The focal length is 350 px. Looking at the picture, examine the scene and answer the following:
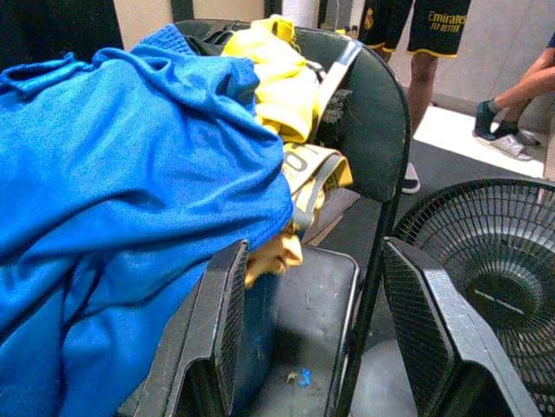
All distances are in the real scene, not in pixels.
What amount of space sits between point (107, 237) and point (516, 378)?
16.2 centimetres

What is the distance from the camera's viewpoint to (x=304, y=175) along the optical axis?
0.852 feet

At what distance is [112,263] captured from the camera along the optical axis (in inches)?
6.84

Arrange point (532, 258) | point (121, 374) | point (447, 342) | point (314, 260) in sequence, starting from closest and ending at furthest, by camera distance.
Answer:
1. point (447, 342)
2. point (121, 374)
3. point (532, 258)
4. point (314, 260)

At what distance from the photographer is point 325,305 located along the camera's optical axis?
0.544 meters

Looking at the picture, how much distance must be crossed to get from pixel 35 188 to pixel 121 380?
0.104 meters

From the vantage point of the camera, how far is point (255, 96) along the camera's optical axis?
27.1 centimetres

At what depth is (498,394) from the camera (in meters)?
0.063

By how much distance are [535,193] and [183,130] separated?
0.410 meters

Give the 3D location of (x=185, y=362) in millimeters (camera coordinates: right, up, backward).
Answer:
(-18, -31, -69)

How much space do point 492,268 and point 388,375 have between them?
0.447 metres

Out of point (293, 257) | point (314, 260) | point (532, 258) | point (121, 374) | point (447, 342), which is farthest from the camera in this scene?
point (314, 260)

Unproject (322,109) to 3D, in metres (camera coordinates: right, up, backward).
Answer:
(0.048, 0.097, -0.361)

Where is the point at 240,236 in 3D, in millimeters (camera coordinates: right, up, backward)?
(-17, -16, -180)

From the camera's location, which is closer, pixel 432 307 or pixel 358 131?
pixel 432 307

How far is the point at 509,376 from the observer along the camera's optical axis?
64 mm

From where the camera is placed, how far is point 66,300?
17.5cm

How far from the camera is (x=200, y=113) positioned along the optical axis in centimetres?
23.2

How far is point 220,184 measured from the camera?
202 millimetres

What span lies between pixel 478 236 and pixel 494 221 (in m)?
0.028

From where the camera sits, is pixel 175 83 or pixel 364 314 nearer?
pixel 175 83

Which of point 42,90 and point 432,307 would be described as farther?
point 42,90

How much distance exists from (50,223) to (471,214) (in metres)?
0.469
